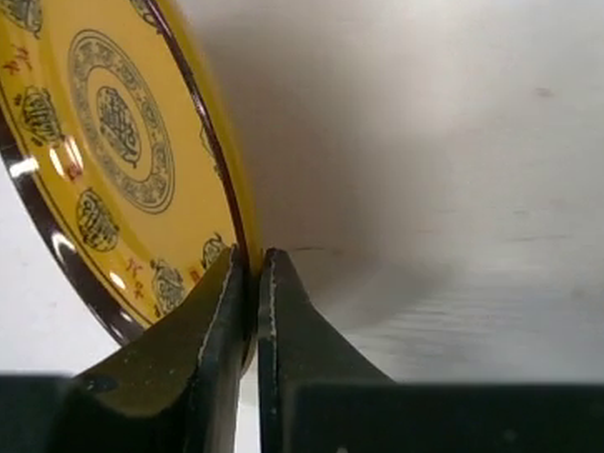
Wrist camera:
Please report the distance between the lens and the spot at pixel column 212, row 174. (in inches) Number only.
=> 6.3
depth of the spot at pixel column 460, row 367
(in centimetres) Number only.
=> 16.0
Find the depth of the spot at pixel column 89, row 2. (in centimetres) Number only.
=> 16.9
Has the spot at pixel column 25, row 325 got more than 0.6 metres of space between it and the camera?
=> No.
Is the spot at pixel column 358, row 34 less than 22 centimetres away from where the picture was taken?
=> Yes.
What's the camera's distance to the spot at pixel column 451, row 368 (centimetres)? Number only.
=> 16.2
